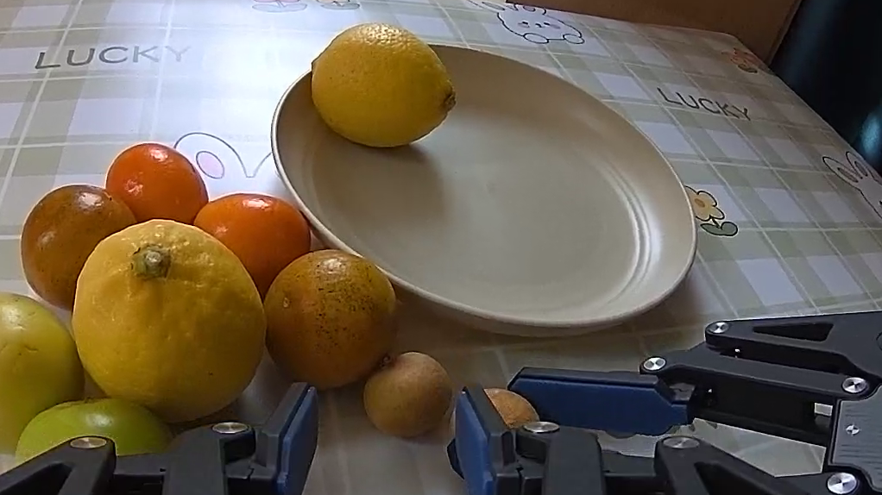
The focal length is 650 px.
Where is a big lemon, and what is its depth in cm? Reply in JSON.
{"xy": [167, 309], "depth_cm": 14.7}
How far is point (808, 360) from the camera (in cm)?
15.4
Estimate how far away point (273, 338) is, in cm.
18.8
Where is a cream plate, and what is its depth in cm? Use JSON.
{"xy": [532, 215], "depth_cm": 28.6}
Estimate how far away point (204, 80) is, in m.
0.324
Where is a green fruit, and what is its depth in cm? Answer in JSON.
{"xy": [4, 355], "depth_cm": 14.5}
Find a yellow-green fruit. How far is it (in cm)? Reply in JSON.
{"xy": [378, 86], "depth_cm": 26.3}
